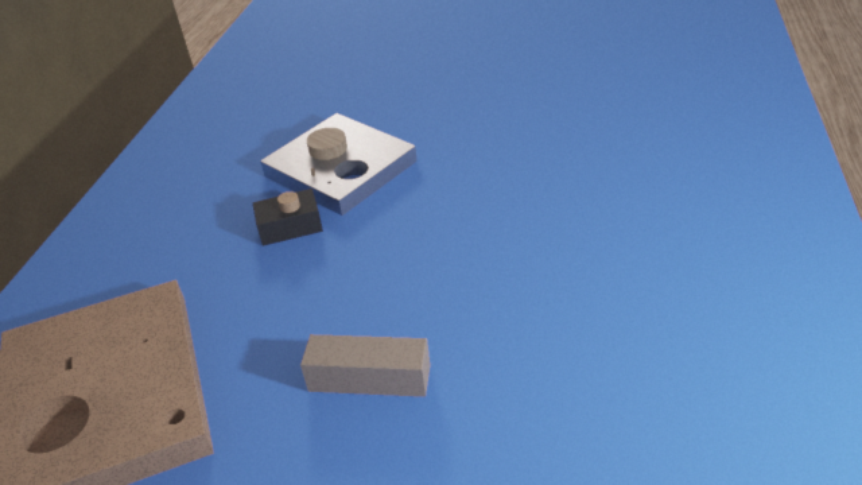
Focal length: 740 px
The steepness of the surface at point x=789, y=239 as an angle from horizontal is 0°.
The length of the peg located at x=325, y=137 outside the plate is 1.4 centimetres.
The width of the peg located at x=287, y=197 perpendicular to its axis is 2.0 centimetres.
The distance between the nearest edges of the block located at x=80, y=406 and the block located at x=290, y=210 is 9.2 centimetres.
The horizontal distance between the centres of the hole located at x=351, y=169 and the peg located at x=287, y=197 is 8.7 centimetres.
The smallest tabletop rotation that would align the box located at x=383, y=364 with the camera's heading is 80°.
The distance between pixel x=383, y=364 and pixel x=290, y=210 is 22.9 centimetres.
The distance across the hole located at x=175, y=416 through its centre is 1.4 centimetres.
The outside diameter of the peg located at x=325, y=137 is 4.4 centimetres.
